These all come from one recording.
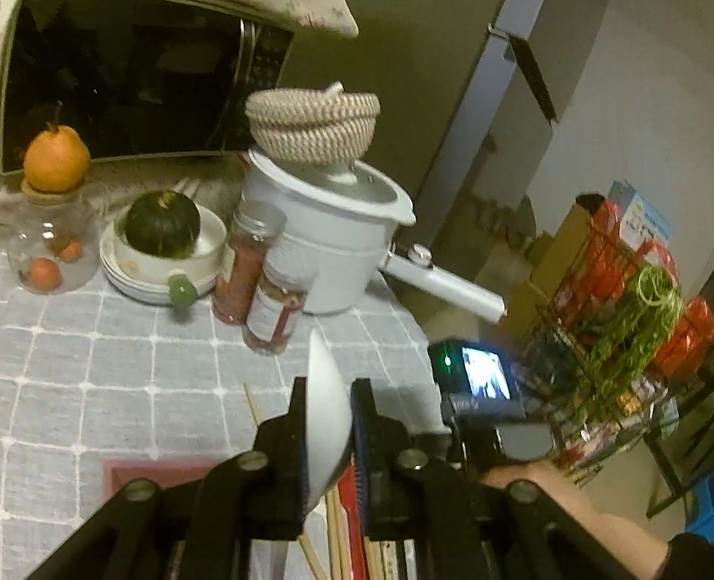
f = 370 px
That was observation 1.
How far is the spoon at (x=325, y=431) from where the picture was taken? 0.093 m
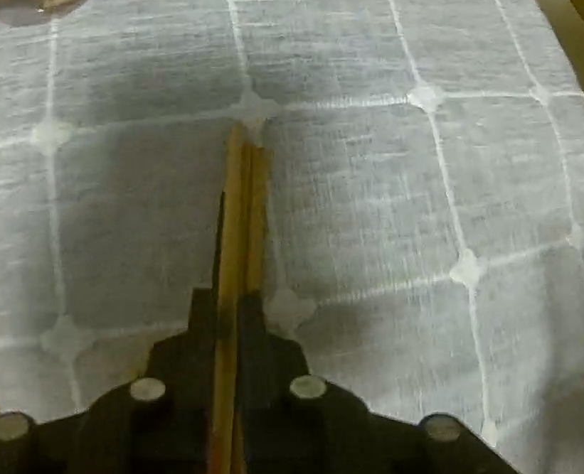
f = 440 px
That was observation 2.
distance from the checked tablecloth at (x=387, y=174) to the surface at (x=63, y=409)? 0.137 m
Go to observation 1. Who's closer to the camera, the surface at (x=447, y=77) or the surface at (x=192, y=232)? the surface at (x=192, y=232)
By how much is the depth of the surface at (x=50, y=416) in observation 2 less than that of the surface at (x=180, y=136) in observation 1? 0.354 m
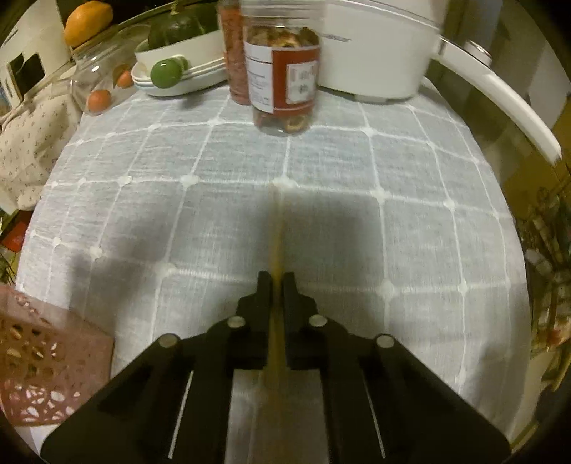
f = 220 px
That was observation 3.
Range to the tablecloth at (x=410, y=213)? 0.141 m
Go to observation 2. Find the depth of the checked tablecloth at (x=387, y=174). 0.156 m
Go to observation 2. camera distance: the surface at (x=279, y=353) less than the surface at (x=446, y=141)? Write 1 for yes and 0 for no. 1
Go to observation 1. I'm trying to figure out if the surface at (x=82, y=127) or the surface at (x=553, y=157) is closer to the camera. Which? the surface at (x=82, y=127)
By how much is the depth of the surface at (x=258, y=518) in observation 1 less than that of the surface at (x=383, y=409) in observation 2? 0.079 m
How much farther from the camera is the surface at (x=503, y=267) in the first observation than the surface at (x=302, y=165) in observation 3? 1.963 m
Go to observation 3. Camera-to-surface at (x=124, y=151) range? 0.177 m
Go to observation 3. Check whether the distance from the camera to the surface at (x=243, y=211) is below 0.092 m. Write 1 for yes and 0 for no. 0
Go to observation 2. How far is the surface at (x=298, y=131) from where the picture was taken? 0.151 m
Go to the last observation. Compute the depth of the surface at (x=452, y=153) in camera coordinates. 0.168 m
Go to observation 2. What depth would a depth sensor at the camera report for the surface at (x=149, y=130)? 0.139 m
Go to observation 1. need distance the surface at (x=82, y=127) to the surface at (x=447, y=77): 0.580 m
